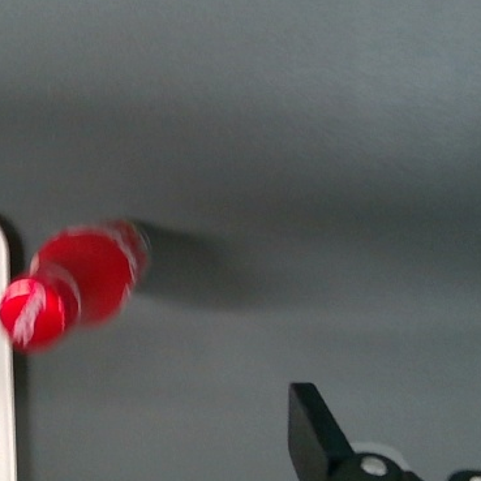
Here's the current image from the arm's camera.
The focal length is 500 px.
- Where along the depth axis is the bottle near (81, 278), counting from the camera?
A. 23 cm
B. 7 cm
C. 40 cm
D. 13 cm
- A.
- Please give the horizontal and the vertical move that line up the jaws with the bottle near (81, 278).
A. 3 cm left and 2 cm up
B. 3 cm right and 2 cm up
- A.
